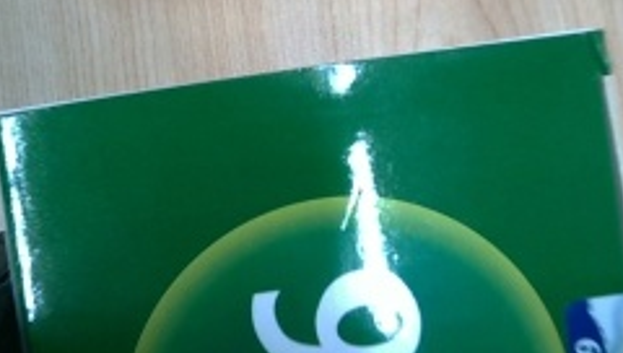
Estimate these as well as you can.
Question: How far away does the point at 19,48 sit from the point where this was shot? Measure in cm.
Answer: 13.6

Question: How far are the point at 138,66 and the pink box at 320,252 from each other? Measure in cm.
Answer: not found

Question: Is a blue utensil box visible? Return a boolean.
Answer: false

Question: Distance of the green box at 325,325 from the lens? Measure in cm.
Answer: 6.0

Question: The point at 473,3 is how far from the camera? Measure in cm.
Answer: 15.3

